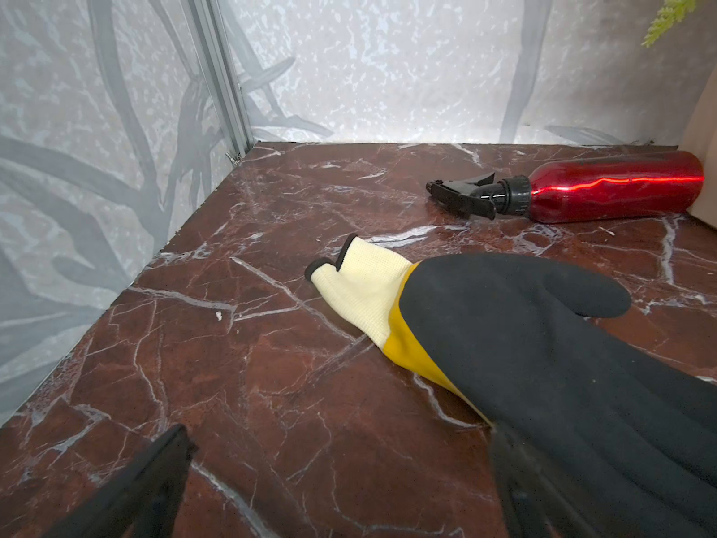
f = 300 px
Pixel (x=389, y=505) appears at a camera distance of 14.3 centimeters.
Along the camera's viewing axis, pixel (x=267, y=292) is 23.6 centimeters out.
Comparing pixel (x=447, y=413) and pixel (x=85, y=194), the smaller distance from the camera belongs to pixel (x=447, y=413).
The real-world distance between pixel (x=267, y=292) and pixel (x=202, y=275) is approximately 6.5 centimeters.
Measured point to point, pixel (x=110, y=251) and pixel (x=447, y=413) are 34.0 centimeters apart.
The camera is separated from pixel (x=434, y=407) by 17.3 centimeters.
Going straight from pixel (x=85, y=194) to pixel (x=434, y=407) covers 34.1 centimeters.
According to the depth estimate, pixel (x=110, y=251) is 29.2 centimeters from the camera.
